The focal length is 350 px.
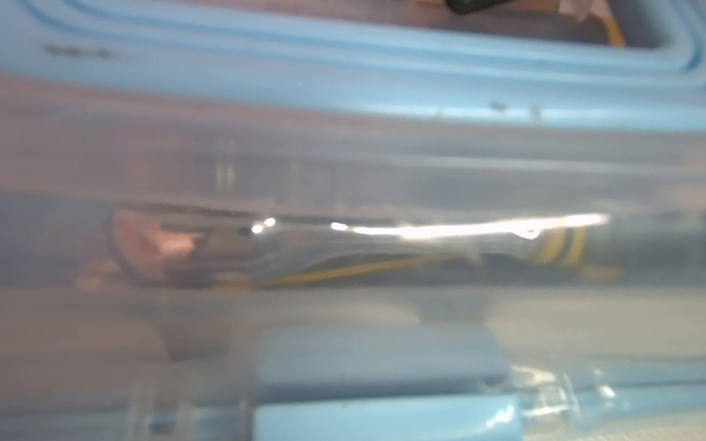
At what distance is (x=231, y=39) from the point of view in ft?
0.22

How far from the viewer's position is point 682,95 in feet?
0.25

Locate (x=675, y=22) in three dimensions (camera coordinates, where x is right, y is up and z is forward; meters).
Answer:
(0.063, 0.036, 0.075)

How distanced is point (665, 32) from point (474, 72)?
39mm

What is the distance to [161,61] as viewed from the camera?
0.07 meters

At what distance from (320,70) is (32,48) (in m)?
0.06

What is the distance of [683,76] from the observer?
0.08 metres

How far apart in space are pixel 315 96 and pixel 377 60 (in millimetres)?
14

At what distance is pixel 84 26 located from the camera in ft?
0.22

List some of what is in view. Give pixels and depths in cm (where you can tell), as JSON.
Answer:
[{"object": "blue latch", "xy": [383, 439]}, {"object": "blue handle", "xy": [317, 77], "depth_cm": 6.9}]

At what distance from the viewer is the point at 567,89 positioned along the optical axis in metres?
0.07

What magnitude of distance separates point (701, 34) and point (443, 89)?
5.4cm

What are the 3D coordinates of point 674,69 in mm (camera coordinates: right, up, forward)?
(65, 28, 77)

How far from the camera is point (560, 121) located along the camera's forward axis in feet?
0.26

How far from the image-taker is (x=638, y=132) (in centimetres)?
8.1
